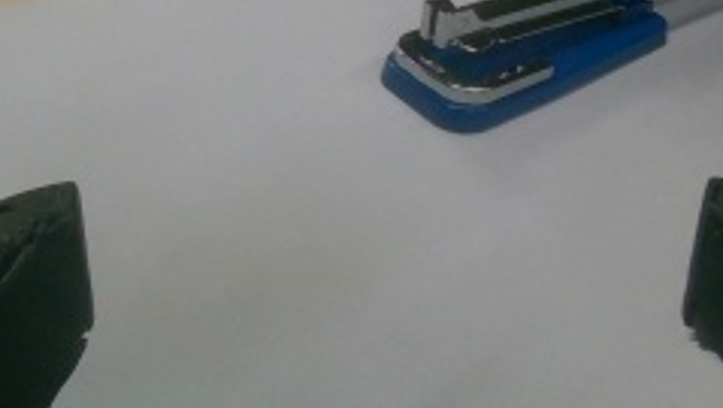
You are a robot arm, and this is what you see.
Between the white table at (179, 107) and the surface at (313, 258), the one that lies farther from the camera is the white table at (179, 107).
Between the surface at (40, 306) and the blue stapler at (570, 16), the one that lies farther from the camera is the blue stapler at (570, 16).
Between the surface at (125, 28) and the surface at (558, 333), the one that lies farther from the camera is the surface at (125, 28).
Between the surface at (92, 219) and the surface at (167, 318), the one that lies farther from the camera is the surface at (92, 219).
From where the picture was taken, the surface at (491, 249) is about 8 in away.
